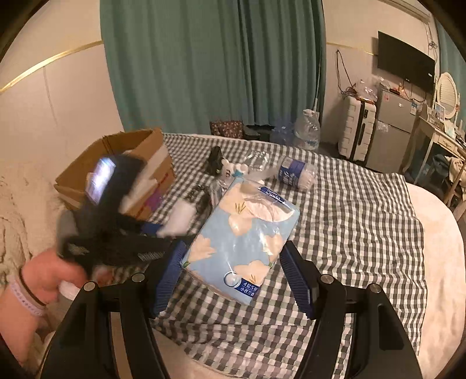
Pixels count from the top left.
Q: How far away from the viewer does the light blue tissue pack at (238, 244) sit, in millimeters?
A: 109
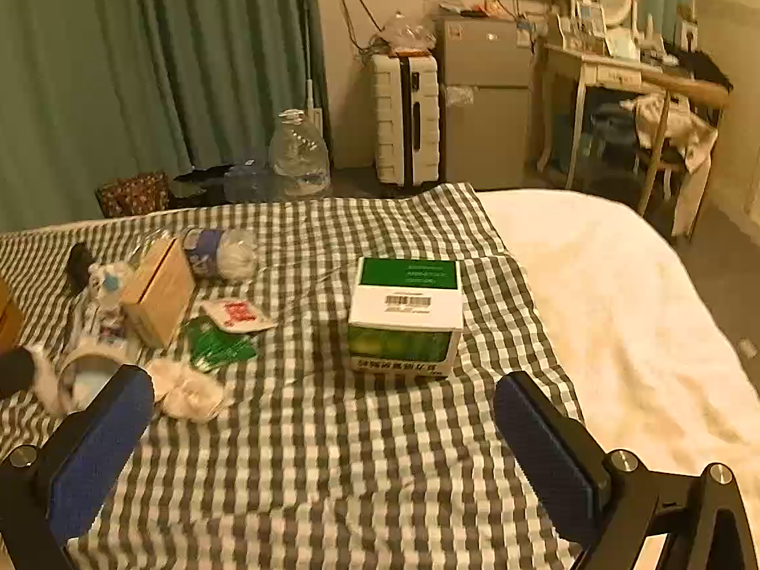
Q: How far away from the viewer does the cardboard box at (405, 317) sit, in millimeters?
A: 306
